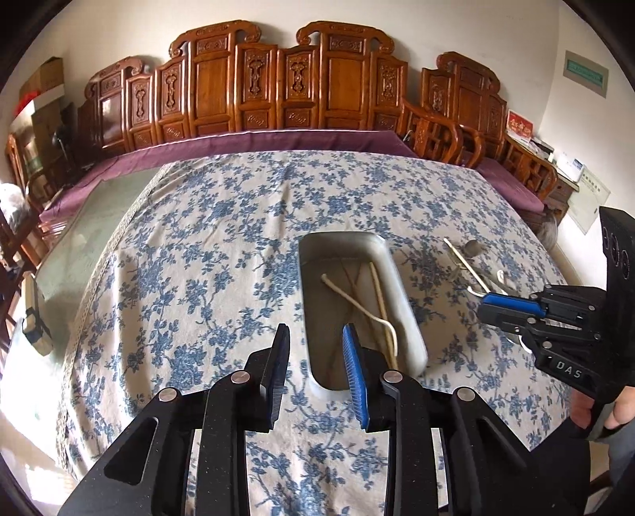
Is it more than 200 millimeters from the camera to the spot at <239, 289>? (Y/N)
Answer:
Y.
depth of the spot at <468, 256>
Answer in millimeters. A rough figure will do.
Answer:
~401 millimeters.
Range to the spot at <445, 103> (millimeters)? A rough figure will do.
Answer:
~1052 millimeters.
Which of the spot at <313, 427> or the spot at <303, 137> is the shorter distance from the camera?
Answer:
The spot at <313, 427>.
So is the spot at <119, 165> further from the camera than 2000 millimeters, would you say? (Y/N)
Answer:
N.
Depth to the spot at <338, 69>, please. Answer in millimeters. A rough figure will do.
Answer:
~948 millimeters.
